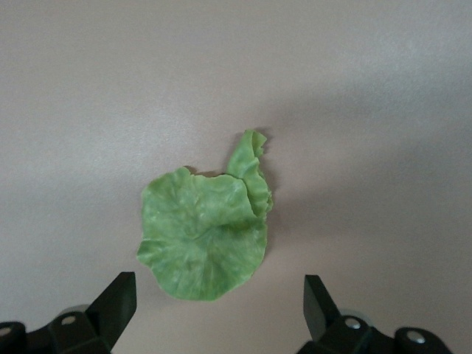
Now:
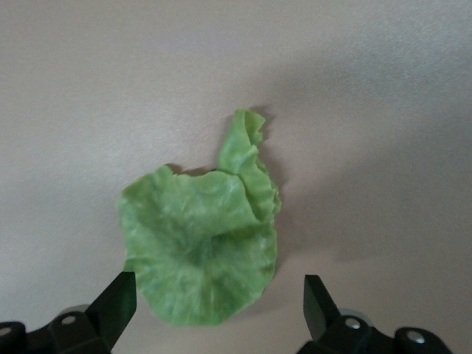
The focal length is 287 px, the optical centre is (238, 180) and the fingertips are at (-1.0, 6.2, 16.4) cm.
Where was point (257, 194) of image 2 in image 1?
[256, 195]
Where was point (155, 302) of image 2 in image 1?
[163, 278]
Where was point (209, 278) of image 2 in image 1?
[211, 260]
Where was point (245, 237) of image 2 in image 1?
[242, 229]
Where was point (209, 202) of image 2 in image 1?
[217, 198]
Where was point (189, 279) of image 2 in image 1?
[195, 259]
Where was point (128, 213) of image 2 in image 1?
[151, 202]
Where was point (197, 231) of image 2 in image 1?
[205, 221]
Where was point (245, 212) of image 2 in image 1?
[246, 208]
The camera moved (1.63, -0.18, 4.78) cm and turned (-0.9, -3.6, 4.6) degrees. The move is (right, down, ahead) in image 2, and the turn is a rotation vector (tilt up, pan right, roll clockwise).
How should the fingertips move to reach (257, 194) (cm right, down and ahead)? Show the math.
Same point in image 1: (256, 195)
Lens distortion: small
With the camera's turn undone = (256, 195) rotated by (0.9, 3.6, -4.6) degrees = (275, 188)
Shift in x = 275 - 257 = 18 px
Pixels from centre = 275 - 238 = 37 px
Depth = (focal length * move right - pixels from centre * move ahead) / shift = (287 * 1.63 - 37 * 4.78) / 18 = (467.81 - 176.86) / 18 = 290.95 / 18 = 16.2 cm
Right of the camera = (x - centre x) * depth / focal length = (257 - 238) * 16.2 / 287 = 1.1 cm
Down from the camera = (y - centre y) * depth / focal length = (194 - 180) * 16.2 / 287 = 0.8 cm
From the fingertips = (right, down, depth) - fingertips = (1.1, 0.8, 16.2) - (-1.0, 6.2, 16.4) = (2.1, -5.4, -0.2) cm
Would closing now pinch that exact spot? no
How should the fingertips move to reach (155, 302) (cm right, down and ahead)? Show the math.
Same point in image 1: (163, 278)
Lens distortion: small
With the camera's turn undone = (163, 278) rotated by (0.9, 3.6, -4.6) degrees = (190, 277)
Shift in x = 190 - 155 = 35 px
Pixels from centre = 190 - 238 = -48 px
Depth = (focal length * move right - pixels from centre * move ahead) / shift = (287 * 1.63 - (-48) * 4.78) / 35 = (467.81 - (-229.44)) / 35 = 697.25 / 35 = 19.9 cm
Right of the camera = (x - centre x) * depth / focal length = (155 - 238) * 19.9 / 287 = -5.8 cm
Down from the camera = (y - centre y) * depth / focal length = (302 - 180) * 19.9 / 287 = 8.5 cm
From the fingertips = (right, down, depth) - fingertips = (-5.8, 8.5, 19.9) - (-1.0, 6.2, 16.4) = (-4.8, 2.3, 3.5) cm
Would closing now pinch that exact spot? no
